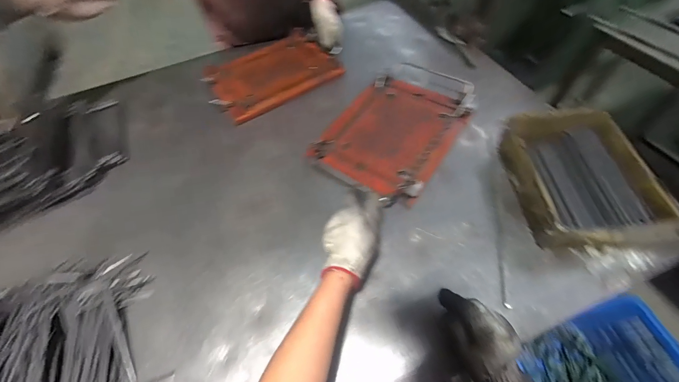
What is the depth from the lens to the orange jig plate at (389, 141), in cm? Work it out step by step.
Edges: (421, 86), (354, 187)
Actual size across the view ≈ 25.7 cm
Apparent size = √((421 - 354)² + (187 - 86)²) = 121 px
Focal length ≈ 300 px
Distance = focal length · actual size / apparent size = 300 · 25.7 / 121 = 63.7 cm
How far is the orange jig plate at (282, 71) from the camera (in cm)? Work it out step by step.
Edges: (209, 102), (329, 53)
Actual size across the view ≈ 34.8 cm
Apparent size = √((329 - 209)² + (102 - 53)²) = 130 px
Distance = focal length · actual size / apparent size = 300 · 34.8 / 130 = 80.3 cm
